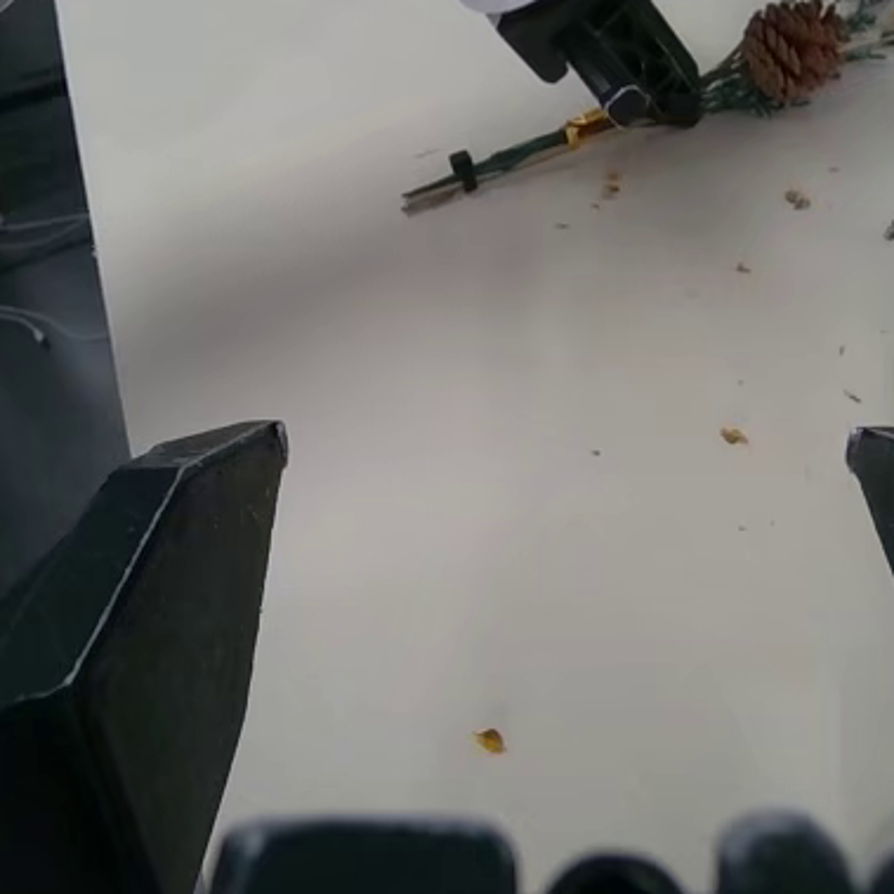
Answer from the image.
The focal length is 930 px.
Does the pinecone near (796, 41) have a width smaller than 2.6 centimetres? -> No
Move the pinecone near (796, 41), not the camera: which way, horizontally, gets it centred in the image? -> Left
